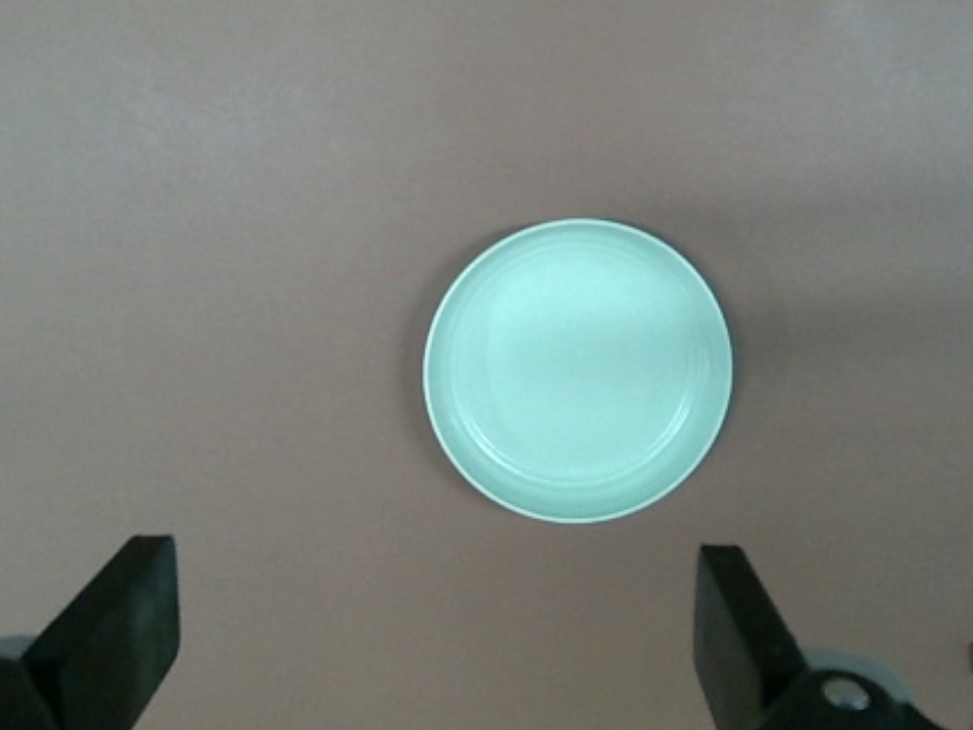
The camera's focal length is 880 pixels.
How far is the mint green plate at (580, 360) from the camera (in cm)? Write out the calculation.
Actual span ≈ 20.1 cm
Opposite edges: (468, 480), (687, 261)
Apparent span = √((687 - 468)² + (480 - 261)²) = 310 px
Distance = focal length · actual span / apparent span = 880 · 20.1 / 310 = 57.1 cm
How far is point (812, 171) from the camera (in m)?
0.585
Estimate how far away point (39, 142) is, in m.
0.565
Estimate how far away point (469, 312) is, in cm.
57.5
